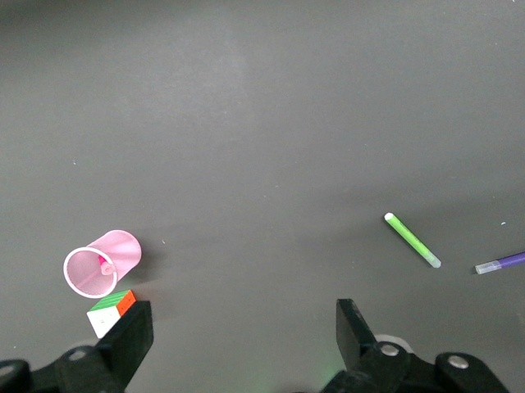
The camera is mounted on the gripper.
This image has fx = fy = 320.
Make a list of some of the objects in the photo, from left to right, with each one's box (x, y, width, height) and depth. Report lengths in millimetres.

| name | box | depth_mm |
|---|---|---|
| pink plastic cup | [63, 230, 78, 68] | 564 |
| rubik's cube | [87, 290, 49, 48] | 568 |
| green marker | [384, 213, 57, 56] | 536 |
| purple marker | [475, 252, 50, 22] | 541 |

